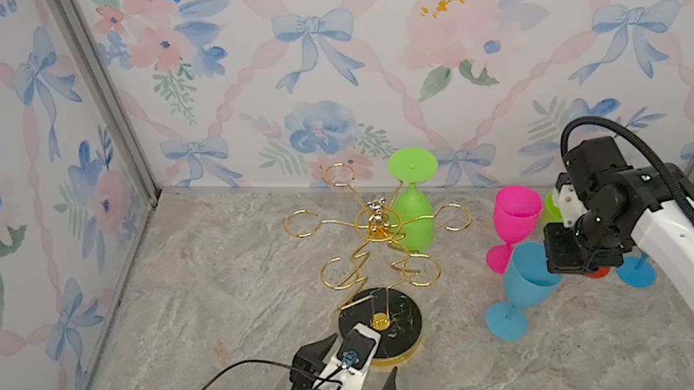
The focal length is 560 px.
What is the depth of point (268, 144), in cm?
117.5
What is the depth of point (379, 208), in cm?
76.0
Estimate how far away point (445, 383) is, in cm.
95.4
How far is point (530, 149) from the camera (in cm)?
118.4
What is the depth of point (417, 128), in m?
1.149
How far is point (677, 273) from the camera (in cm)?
56.0
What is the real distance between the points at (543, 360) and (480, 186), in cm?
44.9
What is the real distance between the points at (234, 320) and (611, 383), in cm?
67.5
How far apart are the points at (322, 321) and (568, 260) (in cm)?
47.1
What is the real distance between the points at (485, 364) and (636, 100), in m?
0.598
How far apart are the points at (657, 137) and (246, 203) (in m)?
0.880
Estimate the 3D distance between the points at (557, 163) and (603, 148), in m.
0.556
